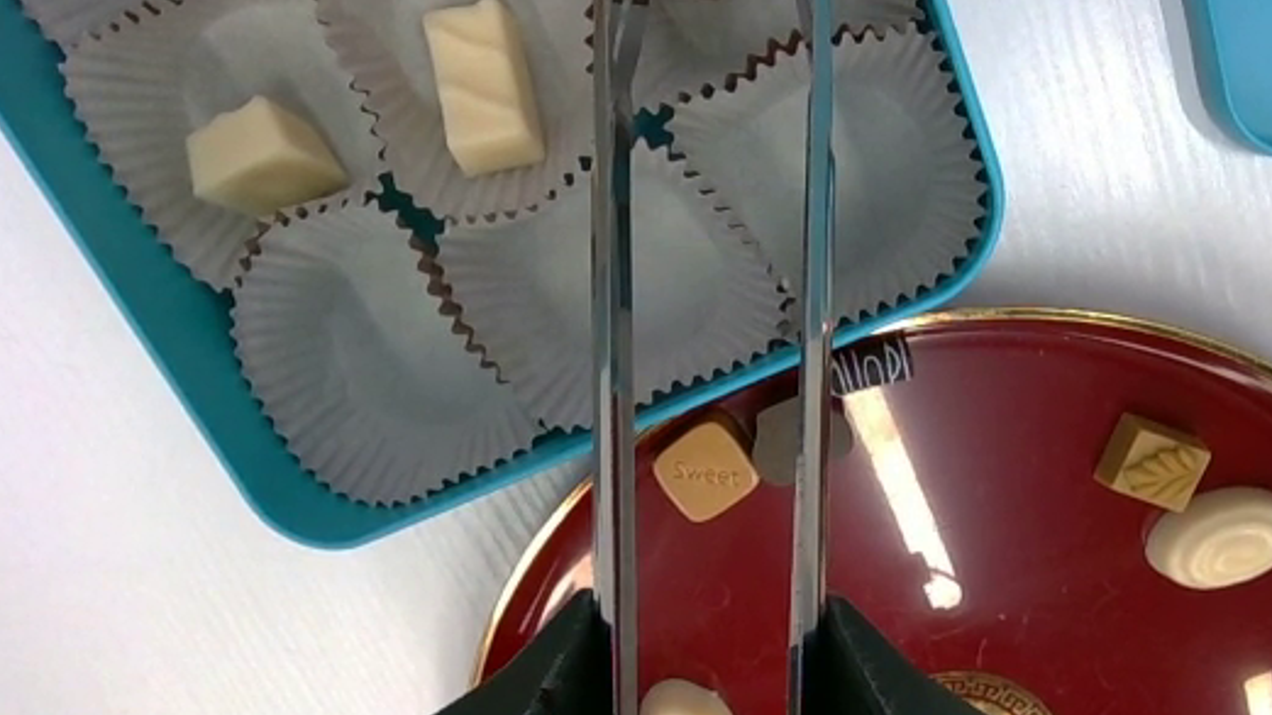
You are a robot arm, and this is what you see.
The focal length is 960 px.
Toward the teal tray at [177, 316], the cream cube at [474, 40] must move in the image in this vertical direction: down.
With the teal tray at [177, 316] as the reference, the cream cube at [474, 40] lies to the right in the picture.
